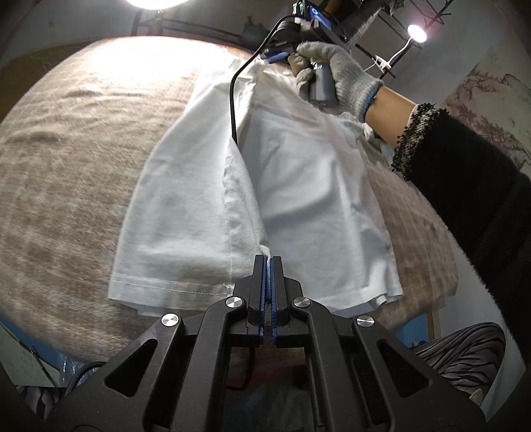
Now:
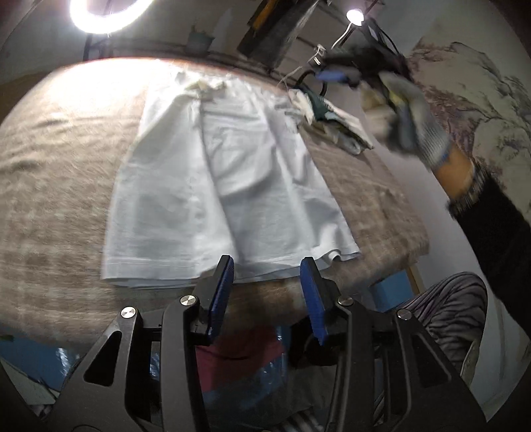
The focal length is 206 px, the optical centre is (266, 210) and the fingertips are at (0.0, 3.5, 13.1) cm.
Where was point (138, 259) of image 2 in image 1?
[147, 280]
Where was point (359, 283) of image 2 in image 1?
[394, 327]
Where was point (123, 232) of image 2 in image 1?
[132, 243]
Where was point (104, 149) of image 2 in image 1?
[138, 133]
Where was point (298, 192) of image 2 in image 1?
[355, 220]
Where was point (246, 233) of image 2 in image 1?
[295, 263]
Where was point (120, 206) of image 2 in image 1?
[135, 208]
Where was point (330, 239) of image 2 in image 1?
[379, 279]
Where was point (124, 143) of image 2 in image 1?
[163, 129]
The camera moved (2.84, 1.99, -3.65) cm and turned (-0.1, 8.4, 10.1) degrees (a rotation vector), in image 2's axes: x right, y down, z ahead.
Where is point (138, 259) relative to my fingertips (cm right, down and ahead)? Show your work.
Match in image 1: (147, 280)
Lens distortion: too large to triangulate
Depth by eye ≈ 14.1 cm
Right of the camera ≈ -10.4 cm
Down from the camera ≈ 4.0 cm
From the fingertips = (right, down, depth) - fingertips = (-10.4, 4.0, 14.1) - (0.0, 3.5, 13.1) = (-10.4, 0.5, 1.0) cm
Would the fingertips close on that exact spot? no
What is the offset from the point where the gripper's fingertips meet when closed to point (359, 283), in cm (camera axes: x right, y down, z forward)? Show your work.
Match in image 1: (394, 327)
Lens distortion: too large to triangulate
Depth by eye ≈ 25.1 cm
Right of the camera ≈ 12.8 cm
Down from the camera ≈ 10.0 cm
From the fingertips = (right, down, depth) - fingertips = (12.8, 10.0, 25.1) - (0.0, 3.5, 13.1) = (12.8, 6.5, 12.0) cm
Would the fingertips close on that exact spot? no
